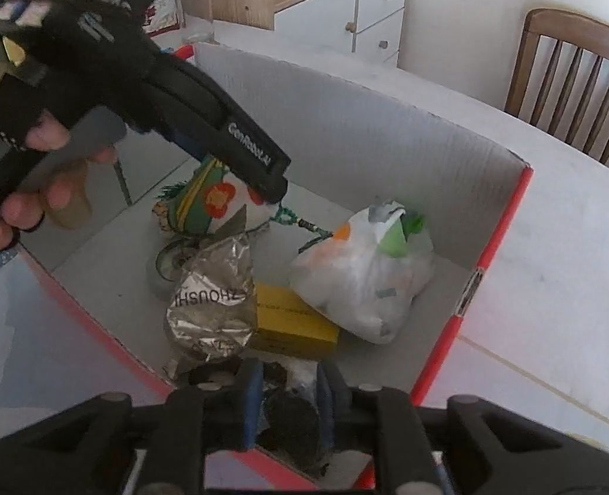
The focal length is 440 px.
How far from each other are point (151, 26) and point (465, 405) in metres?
0.689

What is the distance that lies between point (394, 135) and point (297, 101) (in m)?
0.081

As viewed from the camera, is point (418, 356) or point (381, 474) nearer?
point (381, 474)

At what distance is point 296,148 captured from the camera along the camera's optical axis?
34.8 cm

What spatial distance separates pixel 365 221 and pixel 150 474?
19.7cm

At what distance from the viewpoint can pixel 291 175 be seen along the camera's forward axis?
0.372 m

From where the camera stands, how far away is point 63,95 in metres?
0.147

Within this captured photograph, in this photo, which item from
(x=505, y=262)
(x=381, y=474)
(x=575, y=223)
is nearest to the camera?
(x=381, y=474)

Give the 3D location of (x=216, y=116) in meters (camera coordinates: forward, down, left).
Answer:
(0.173, -0.054, 0.036)

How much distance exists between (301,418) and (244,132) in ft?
0.451

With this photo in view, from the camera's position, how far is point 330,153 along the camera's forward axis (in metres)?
0.332

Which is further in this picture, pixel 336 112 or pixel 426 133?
pixel 336 112

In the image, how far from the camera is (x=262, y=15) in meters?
0.613

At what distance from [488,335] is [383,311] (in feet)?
0.327

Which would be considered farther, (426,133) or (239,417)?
(426,133)

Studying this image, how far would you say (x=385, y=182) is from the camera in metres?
0.316

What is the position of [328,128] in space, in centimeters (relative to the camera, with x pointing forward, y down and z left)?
(31.6, -8.8, -1.8)

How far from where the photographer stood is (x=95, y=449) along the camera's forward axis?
0.064 metres

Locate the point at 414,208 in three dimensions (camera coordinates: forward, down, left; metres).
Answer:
(0.312, -0.029, -0.080)

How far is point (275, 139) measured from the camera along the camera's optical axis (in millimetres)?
355

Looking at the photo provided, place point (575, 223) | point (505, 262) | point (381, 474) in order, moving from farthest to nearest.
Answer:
1. point (575, 223)
2. point (505, 262)
3. point (381, 474)

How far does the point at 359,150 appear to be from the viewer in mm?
311

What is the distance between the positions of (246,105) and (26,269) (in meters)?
0.232
